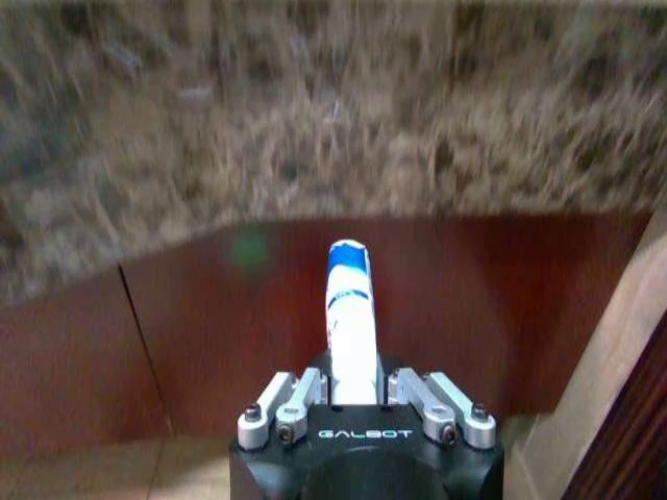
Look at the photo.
Does the spot at pixel <402, 190> sit beyond the 610 mm mark from the camera? True or false?
=> false
depth of the spot at pixel <243, 143>
Reply in plain English.
=> Its depth is about 349 mm.
Find the distance between the spot at pixel <125, 320> and the camera. Reply in plain English.
=> Maybe 493 mm.
So how far away from us is the spot at pixel <644, 385> in this picture? Reply in plain English.
=> Somewhere near 487 mm.
Find the distance between the spot at pixel <136, 361> and the camera. Reply in plain English.
=> The spot at pixel <136, 361> sits about 531 mm away.
